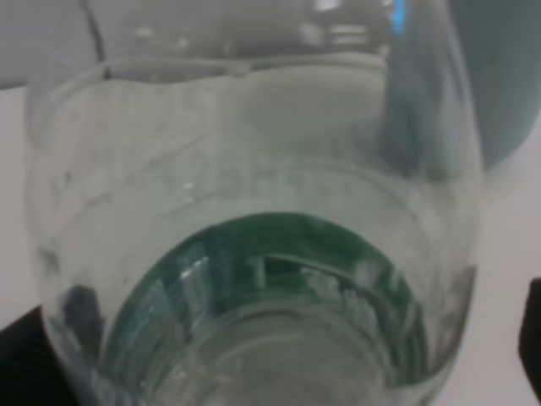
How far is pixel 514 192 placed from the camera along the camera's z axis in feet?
0.815

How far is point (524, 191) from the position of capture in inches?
9.77

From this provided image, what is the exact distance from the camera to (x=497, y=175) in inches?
10.25

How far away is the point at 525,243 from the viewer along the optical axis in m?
0.222

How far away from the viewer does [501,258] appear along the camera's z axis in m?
0.217

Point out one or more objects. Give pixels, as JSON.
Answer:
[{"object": "teal cup", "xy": [499, 76]}, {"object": "bottle", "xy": [254, 211]}]
